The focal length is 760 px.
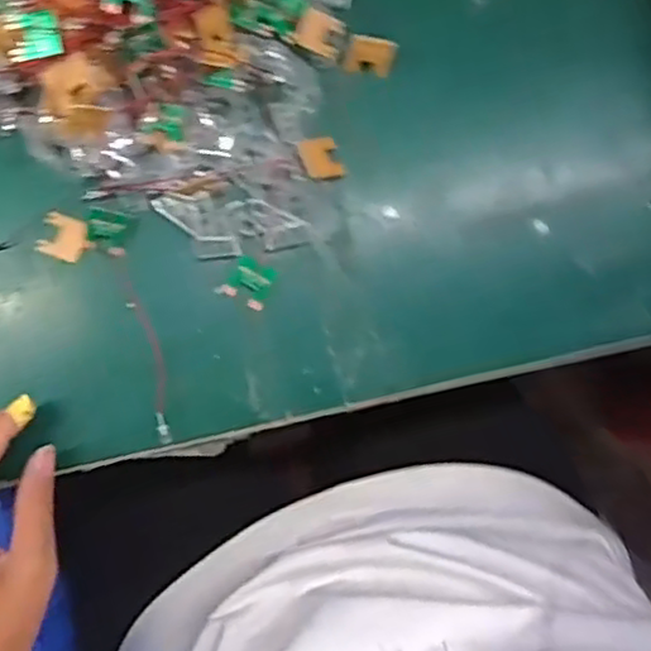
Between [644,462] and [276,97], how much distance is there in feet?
3.027

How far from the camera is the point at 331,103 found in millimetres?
458

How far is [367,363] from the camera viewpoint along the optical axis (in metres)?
0.460

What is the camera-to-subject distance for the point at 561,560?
545 millimetres

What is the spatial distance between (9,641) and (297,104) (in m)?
0.324

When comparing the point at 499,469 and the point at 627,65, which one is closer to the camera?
the point at 627,65

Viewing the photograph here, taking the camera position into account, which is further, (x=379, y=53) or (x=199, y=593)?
(x=199, y=593)

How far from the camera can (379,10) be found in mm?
478

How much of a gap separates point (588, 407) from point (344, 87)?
2.744 feet

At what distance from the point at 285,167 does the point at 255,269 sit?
0.211ft

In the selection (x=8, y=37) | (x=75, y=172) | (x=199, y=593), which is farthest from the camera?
(x=199, y=593)

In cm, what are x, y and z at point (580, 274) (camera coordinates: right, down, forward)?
(14.6, -3.5, 48.6)

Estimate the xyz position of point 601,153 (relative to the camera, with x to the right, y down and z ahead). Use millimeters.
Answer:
(165, -110, 495)

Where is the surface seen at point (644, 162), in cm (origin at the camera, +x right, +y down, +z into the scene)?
(19.0, -10.4, 49.8)

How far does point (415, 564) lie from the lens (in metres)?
0.508

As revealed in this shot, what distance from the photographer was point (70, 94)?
0.384 meters

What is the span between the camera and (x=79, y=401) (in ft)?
1.430

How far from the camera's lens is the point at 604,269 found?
0.487 meters

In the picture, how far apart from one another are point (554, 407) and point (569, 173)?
0.772 meters

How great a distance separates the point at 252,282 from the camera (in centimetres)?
44.6

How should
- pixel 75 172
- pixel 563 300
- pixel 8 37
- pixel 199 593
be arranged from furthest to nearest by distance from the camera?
1. pixel 199 593
2. pixel 563 300
3. pixel 75 172
4. pixel 8 37

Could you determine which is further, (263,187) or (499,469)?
(499,469)

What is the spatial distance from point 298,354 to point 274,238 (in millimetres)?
69
